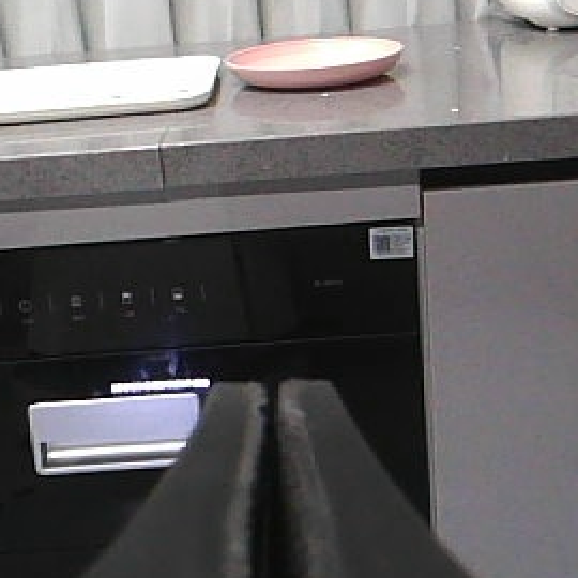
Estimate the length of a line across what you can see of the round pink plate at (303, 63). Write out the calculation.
True size ≈ 17.9 cm
Opposite edges: (230, 68), (397, 58)
Size in pixels = √((397 - 230)² + (68 - 58)²) = 167 px
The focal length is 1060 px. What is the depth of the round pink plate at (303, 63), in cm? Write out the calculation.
Distance from the camera = focal length × true size / size in pixels = 1060 × 17.9 / 167 = 113.6 cm
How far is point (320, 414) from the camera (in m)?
0.11
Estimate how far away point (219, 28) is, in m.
1.56
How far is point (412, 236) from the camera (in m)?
0.97
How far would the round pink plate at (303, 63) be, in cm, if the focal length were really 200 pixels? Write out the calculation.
Distance from the camera = focal length × true size / size in pixels = 200 × 17.9 / 167 = 21.4 cm
